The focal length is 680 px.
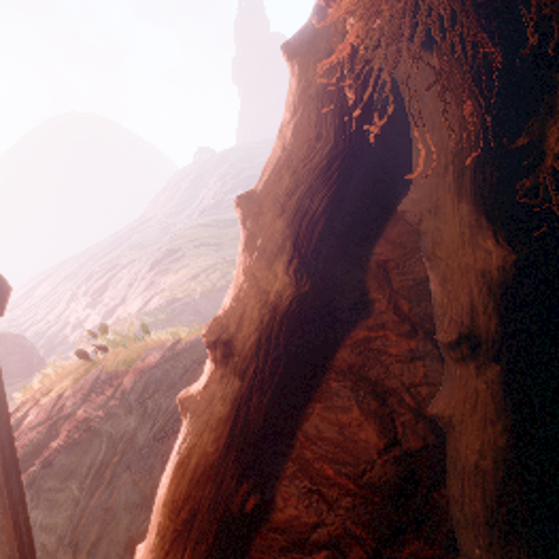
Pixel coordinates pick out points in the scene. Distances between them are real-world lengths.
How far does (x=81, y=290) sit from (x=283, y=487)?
6546cm

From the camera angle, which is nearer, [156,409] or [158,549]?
[158,549]

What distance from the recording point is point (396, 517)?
3076mm

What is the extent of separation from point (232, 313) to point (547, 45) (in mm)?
1662

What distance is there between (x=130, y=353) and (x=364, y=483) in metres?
4.20

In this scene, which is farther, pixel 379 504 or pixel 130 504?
pixel 130 504

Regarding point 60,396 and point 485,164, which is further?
point 60,396

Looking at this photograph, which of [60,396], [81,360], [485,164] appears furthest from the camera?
[81,360]

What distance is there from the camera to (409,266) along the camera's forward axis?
3.18 metres

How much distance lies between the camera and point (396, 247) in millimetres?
3233

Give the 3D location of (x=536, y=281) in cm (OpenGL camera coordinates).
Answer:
(115, -1, -302)

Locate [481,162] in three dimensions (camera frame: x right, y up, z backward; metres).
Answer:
(0.82, 0.47, -2.74)

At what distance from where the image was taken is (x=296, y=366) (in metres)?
3.32

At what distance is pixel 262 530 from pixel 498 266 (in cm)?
167

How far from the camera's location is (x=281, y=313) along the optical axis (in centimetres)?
298

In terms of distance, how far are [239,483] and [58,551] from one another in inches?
119

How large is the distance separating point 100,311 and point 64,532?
54.7 metres

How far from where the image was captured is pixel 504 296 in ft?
8.67

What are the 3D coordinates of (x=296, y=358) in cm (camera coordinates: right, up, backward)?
(8, -36, -315)

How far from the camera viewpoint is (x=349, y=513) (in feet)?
10.2

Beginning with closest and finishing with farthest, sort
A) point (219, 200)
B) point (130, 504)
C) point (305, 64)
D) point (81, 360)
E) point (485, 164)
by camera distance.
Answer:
point (485, 164) < point (305, 64) < point (130, 504) < point (81, 360) < point (219, 200)

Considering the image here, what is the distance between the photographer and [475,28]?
2.20 m

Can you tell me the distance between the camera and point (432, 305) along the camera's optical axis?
9.49 ft
